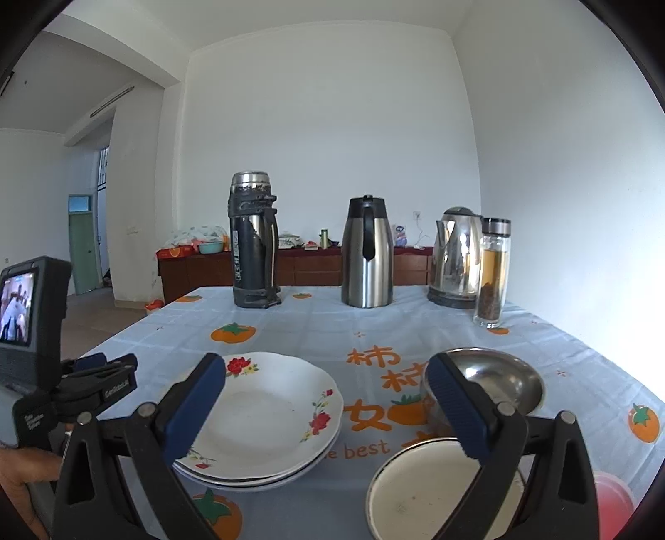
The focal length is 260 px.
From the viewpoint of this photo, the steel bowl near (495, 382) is twenty-one centimetres away.
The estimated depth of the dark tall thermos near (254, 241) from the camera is fifty-seven centimetres.
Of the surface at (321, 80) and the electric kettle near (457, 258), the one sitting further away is the surface at (321, 80).
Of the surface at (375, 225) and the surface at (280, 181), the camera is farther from the surface at (280, 181).
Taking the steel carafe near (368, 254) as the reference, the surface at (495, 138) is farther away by one hundred thirty centimetres.
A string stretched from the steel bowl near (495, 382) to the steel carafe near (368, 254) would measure thirty-seven centimetres.
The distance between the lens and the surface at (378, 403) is twenty-six centimetres.
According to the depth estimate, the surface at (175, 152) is two hundred fifty-one centimetres from the camera.
